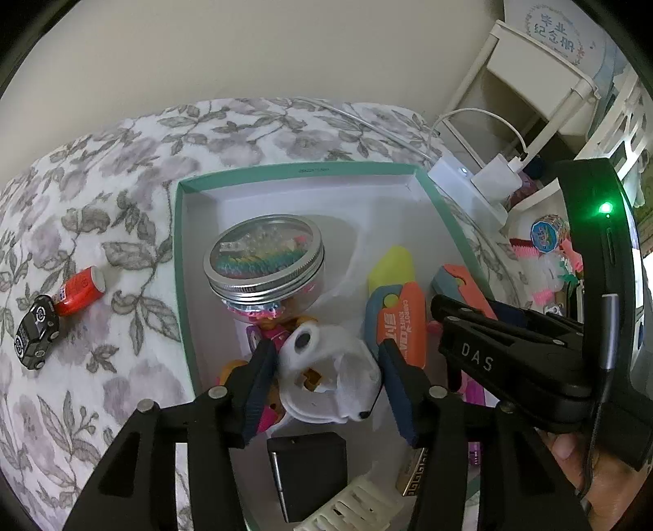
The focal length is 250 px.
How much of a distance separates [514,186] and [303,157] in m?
0.24

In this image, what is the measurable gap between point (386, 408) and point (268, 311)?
0.345 feet

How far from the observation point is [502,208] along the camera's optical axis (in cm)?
25.8

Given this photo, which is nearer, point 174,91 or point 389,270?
point 389,270

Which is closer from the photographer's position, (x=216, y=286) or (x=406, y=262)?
(x=216, y=286)

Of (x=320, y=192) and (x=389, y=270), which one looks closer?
(x=389, y=270)

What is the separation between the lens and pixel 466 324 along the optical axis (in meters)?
0.10

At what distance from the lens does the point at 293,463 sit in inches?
4.03

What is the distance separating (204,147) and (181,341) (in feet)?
0.67

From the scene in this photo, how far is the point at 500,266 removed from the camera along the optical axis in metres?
0.25

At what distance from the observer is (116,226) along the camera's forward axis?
15.9 centimetres

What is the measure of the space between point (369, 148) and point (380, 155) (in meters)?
0.02

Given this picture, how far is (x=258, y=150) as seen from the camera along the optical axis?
0.23m

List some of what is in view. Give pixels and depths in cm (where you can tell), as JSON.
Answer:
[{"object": "black block", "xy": [308, 470], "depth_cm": 10.3}, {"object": "flowered bed", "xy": [102, 172]}, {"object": "white plastic toy", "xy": [331, 376], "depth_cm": 11.1}, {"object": "yellow-tipped carrot knife toy", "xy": [398, 302], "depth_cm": 15.7}, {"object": "red bottle", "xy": [80, 291]}, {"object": "green-rimmed box", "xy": [182, 262], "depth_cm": 14.4}]

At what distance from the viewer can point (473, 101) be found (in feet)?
1.24

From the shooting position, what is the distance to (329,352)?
0.11 metres

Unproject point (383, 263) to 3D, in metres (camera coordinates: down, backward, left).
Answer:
(-0.013, -0.184, -0.043)

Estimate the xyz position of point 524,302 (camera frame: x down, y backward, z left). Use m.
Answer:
(0.027, -0.239, -0.247)
